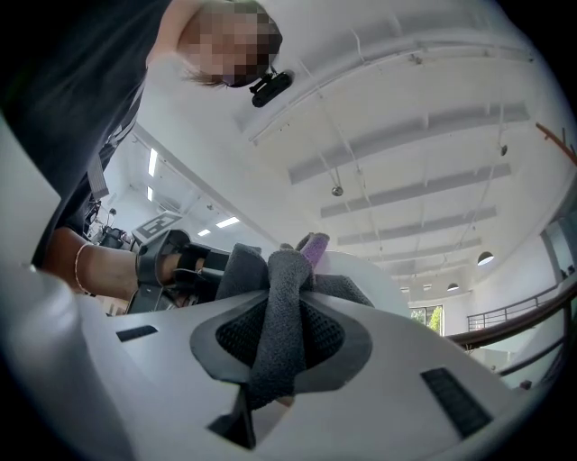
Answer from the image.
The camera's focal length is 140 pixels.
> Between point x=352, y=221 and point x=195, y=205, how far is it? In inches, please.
221.2 inches
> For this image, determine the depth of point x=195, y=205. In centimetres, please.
474.3 centimetres
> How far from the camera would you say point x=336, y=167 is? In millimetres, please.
2369 millimetres
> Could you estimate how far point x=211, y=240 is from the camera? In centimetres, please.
633.2 centimetres
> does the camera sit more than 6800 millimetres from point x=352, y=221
no
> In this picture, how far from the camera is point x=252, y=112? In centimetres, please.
173.1 centimetres
